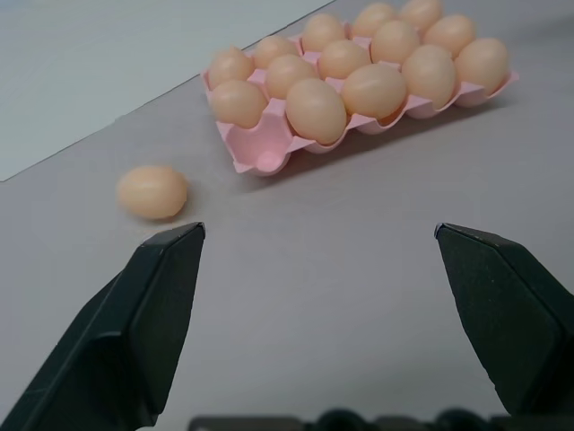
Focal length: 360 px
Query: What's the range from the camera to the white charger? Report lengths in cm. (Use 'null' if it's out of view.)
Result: null
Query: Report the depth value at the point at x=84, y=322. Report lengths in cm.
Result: The distance between the lens and the point at x=84, y=322 is 6.1 cm.
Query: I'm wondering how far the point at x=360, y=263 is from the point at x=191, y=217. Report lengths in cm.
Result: A straight line from the point at x=191, y=217 to the point at x=360, y=263 would be 11.9 cm long.
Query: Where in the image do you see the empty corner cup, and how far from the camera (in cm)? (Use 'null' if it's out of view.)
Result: x=267, y=161, 25.7 cm
